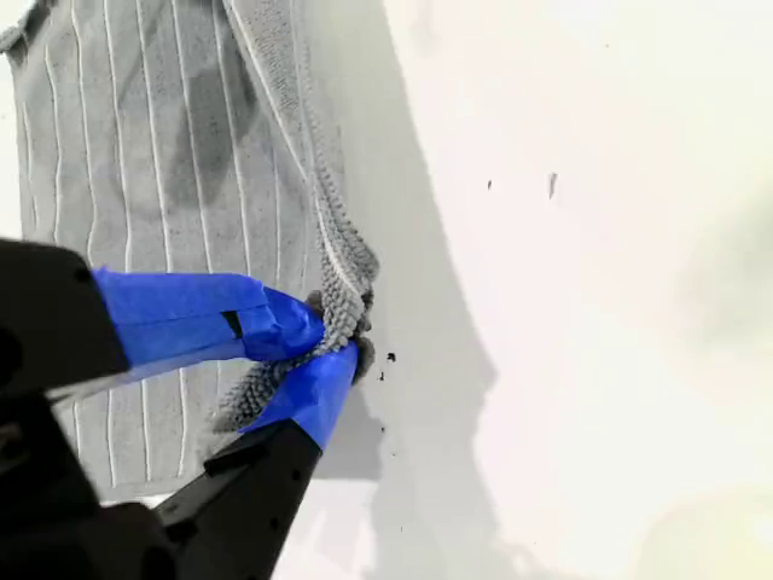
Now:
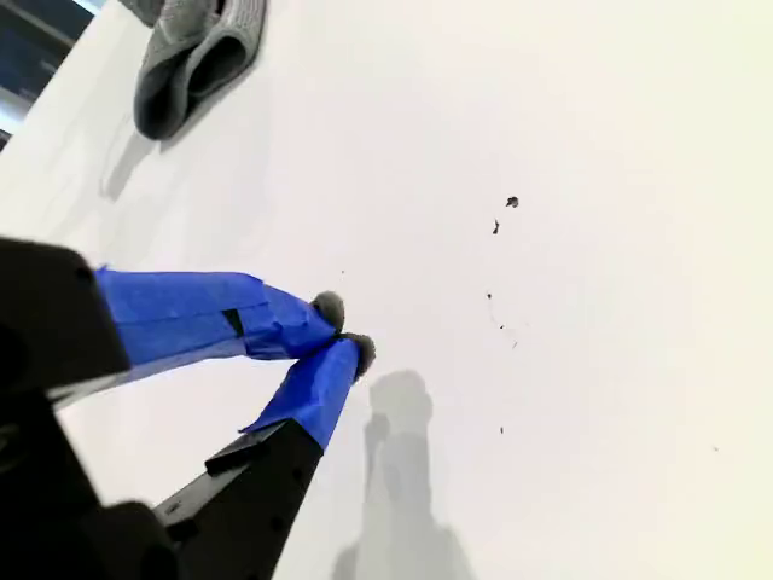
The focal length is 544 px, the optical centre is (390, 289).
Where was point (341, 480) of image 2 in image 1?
[294, 551]
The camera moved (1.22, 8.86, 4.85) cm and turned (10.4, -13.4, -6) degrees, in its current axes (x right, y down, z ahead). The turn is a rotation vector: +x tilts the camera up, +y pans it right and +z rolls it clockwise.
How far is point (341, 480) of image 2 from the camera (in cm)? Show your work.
Match in image 1: (294, 551)
Lens distortion: small
Without the rotation = (294, 551) rotated by (-10.4, 13.4, 6) degrees = (384, 672)
Parallax in y = 672 - 480 = 192 px
Pixels from centre = 672 - 289 = 383 px
Depth = (focal length × move down - pixels from centre × move ahead) / parallax = (544 × 8.86 - 383 × 4.85) / 192 = (4819.84 - 1857.55) / 192 = 2962.29 / 192 = 15.4 cm
